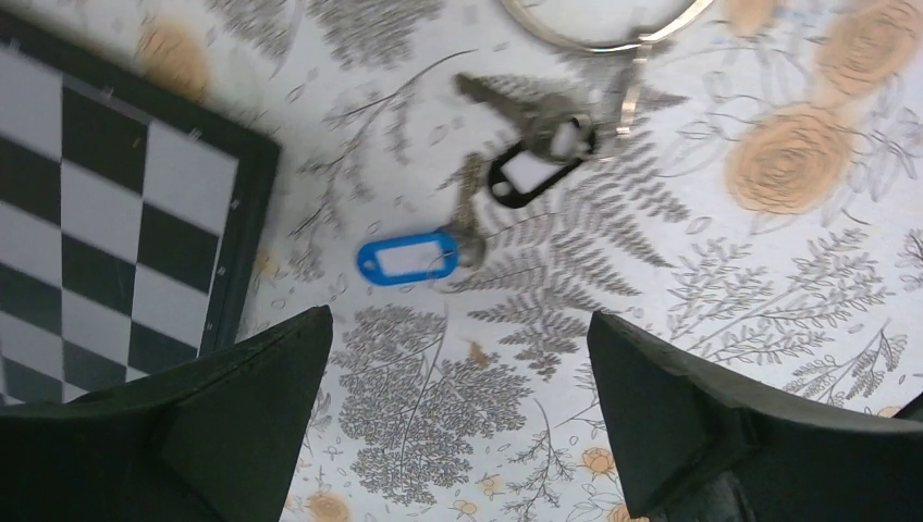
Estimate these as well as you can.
In the camera's frame, what displacement brings the floral cloth at (735, 236) to where the black-and-white checkerboard at (120, 201) is? Give left/right, up/down and forward/back. Left: 10.0 inches, then up: 0.6 inches, then forward: 0.5 inches
The floral cloth at (735, 236): which way does the blue-tagged key have to move to get there, right or left? Right
Would 5 inches of travel straight ahead put the fingertips further forward than the blue-tagged key? Yes
